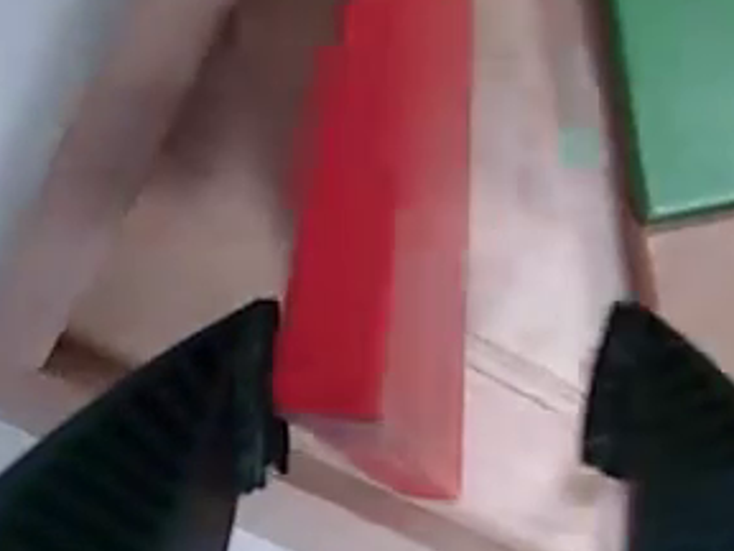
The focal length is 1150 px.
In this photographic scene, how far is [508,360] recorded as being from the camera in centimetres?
14.8

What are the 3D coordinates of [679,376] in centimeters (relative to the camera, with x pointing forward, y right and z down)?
(11.7, 3.2, 1.0)

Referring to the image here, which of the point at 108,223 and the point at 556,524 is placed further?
the point at 556,524

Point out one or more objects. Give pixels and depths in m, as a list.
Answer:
- square wooden tray [151, 57]: 0.124 m

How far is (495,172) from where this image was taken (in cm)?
13.7

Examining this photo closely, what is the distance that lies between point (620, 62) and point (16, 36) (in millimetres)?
67

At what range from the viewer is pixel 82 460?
0.105 meters

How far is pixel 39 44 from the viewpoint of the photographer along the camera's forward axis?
12.5 cm

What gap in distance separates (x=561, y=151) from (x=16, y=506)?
73 mm

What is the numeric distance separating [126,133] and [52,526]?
0.047 metres

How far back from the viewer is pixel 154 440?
10.9cm

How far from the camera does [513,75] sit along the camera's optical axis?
0.432 ft

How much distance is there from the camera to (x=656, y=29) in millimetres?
124

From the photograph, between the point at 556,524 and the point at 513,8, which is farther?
the point at 556,524

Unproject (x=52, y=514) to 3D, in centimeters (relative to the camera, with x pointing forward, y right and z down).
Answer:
(10.0, -2.7, 2.0)

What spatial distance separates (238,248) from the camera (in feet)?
0.463

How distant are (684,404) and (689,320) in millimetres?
30
